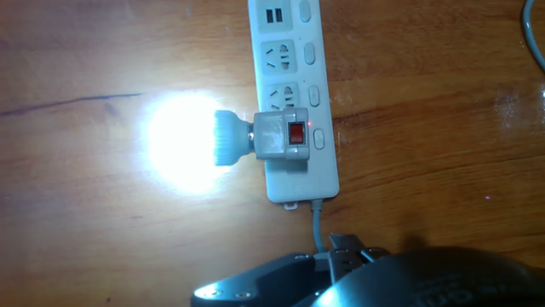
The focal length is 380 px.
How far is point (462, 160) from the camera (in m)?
0.402
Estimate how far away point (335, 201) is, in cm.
40.0
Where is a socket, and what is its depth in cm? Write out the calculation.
Position in the image: (278, 63)
Edges: (277, 40), (280, 74)
Apparent size = √((280 - 277)² + (74 - 40)²) = 34 px
Real size ≈ 3.3 cm
Distance = focal length · real size / apparent size = 380 · 3.3 / 34 = 36.9 cm
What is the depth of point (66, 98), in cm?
41.0
